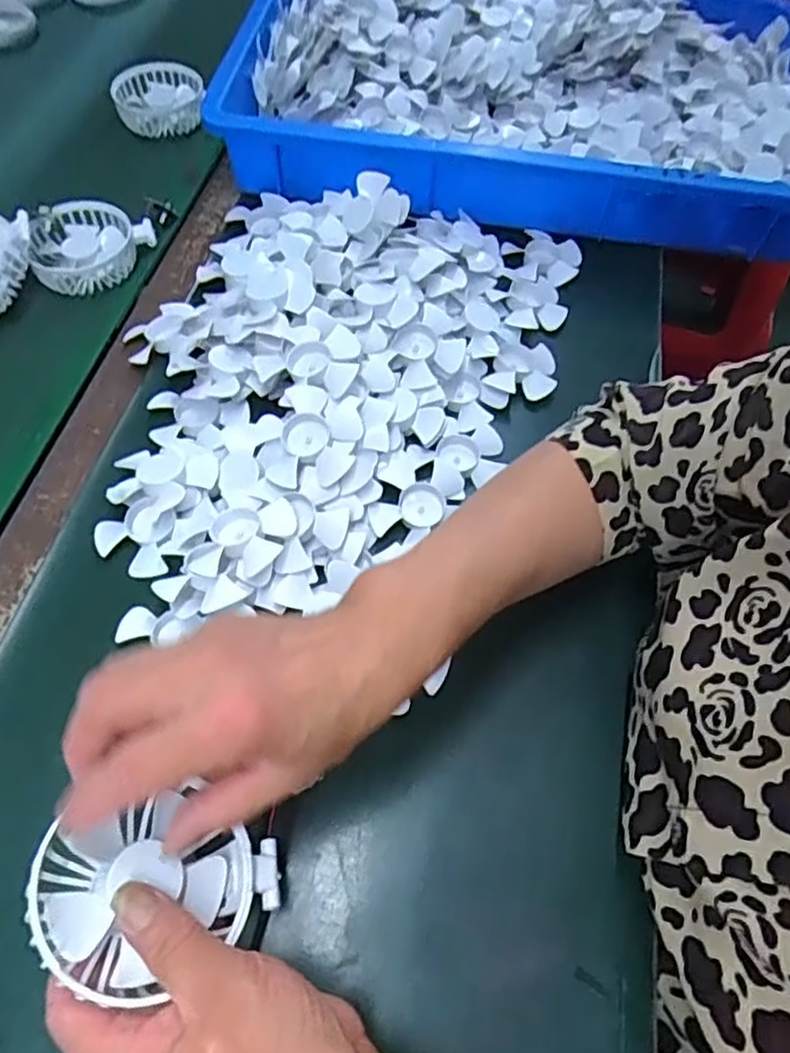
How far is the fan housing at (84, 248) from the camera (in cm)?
58.3
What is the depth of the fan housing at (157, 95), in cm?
71.2
